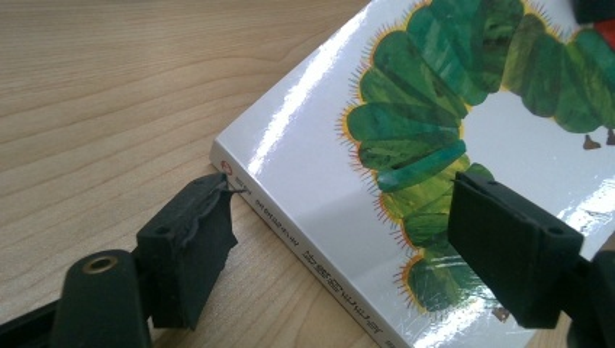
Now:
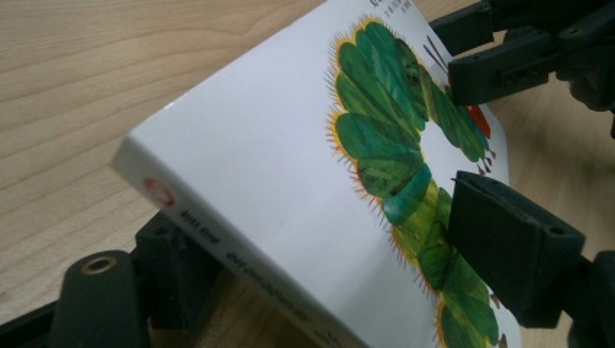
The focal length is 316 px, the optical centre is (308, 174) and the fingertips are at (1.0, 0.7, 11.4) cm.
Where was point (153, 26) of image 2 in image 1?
[204, 55]
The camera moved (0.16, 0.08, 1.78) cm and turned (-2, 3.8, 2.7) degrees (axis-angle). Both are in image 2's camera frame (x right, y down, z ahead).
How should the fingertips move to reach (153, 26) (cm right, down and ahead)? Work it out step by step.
Match in image 1: (204, 55)
Lens distortion: small
Corrected for the turn = (204, 55) rotated by (2, -3.8, -2.7) degrees = (173, 45)
Disparity in x = 173 - 153 = 20 px
Pixels from centre = 173 - 308 = -135 px
Depth = (focal length * move right - pixels from centre * move ahead) / disparity = (316 * 0.16 - (-135) * 1.78) / 20 = (50.56 - (-240.3)) / 20 = 290.86 / 20 = 14.5 cm
Right of the camera = (x - centre x) * depth / focal length = (153 - 308) * 14.5 / 316 = -7.1 cm
Down from the camera = (y - centre y) * depth / focal length = (26 - 174) * 14.5 / 316 = -6.8 cm
From the fingertips = (right, down, depth) - fingertips = (-7.1, -6.8, 14.5) - (1.0, 0.7, 11.4) = (-8.1, -7.5, 3.1) cm
Is that point where the fingertips would close? no
